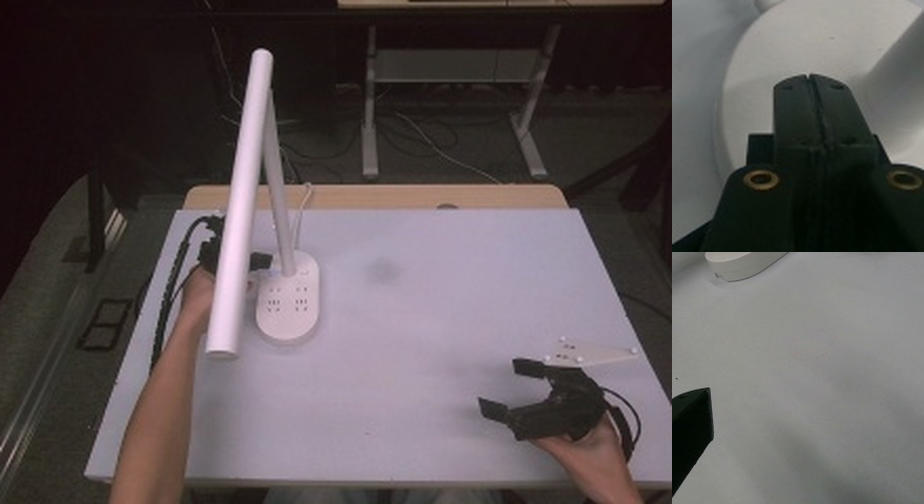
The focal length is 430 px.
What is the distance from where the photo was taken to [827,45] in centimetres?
14.0

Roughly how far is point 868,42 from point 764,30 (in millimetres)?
36

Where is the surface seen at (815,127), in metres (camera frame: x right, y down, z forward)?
(0.003, 0.000, 0.083)

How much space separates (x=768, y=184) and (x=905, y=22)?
4.04 inches

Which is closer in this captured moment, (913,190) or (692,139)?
(913,190)

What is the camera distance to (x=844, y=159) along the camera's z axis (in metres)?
0.077

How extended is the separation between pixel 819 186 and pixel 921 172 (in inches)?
0.70

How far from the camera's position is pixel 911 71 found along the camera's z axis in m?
0.099

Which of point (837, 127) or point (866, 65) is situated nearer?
point (837, 127)

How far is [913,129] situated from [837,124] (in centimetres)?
3.7

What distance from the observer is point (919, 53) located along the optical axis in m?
0.094

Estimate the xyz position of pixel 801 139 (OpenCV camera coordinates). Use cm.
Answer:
(0.1, 0.2, 7.9)

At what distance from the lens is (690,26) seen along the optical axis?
0.537 feet

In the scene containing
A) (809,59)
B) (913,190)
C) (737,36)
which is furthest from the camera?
(737,36)

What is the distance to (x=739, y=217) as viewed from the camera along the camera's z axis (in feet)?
0.206

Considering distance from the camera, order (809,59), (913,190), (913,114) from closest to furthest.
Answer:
(913,190)
(913,114)
(809,59)

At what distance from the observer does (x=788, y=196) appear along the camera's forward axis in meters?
0.067

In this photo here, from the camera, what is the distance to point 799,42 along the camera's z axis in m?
0.138

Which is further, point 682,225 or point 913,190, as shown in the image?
point 682,225

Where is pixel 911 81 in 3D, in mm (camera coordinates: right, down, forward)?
(26, -11, 100)

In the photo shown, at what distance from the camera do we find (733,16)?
0.555 ft
